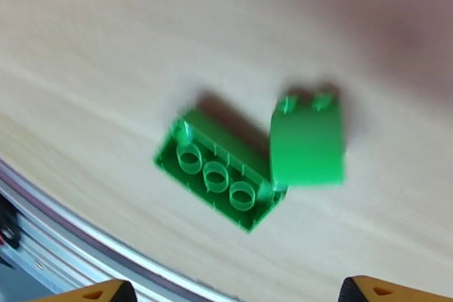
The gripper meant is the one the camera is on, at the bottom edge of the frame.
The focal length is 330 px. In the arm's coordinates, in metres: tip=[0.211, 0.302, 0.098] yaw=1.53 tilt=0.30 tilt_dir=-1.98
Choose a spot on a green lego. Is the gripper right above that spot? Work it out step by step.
Green lego: pixel (215, 165)
Spot straight below the gripper: (279, 188)
Error right in the image ≈ -0.032 m
Error up in the image ≈ 0.007 m
Image right, in the arm's axes = (cos(yaw), sin(yaw)) = (cos(1.53), sin(1.53)) = (0.041, 0.999)
Image up, in the arm's axes = (-sin(yaw), cos(yaw)) = (-0.999, 0.041)
Move = error right × image right + error up × image up = -0.032 × (0.041, 0.999) + 0.007 × (-0.999, 0.041) = (-0.008, -0.032) m
Goal = tip + move = (0.211, 0.302) + (-0.008, -0.032) = (0.203, 0.270) m
Length of the move = √((-0.008)² + (-0.032)²) = 0.033 m
Lined up (within 0.02 m)? 0.033 ≥ 0.02, so no
